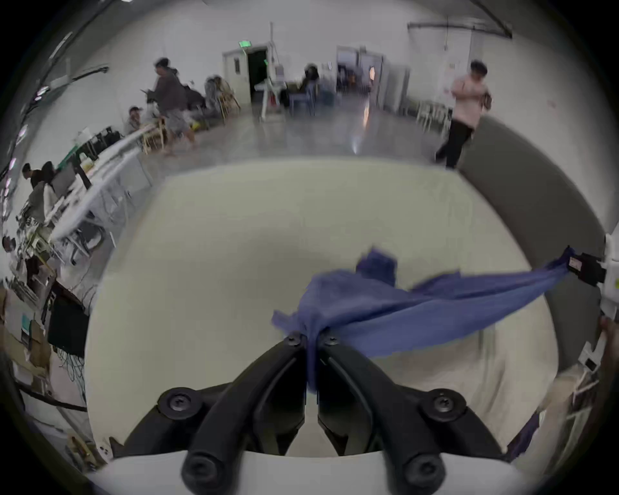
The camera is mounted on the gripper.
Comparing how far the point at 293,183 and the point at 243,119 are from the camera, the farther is the point at 243,119.
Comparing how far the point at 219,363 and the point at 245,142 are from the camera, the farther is the point at 245,142.
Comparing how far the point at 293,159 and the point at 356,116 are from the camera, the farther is the point at 356,116.
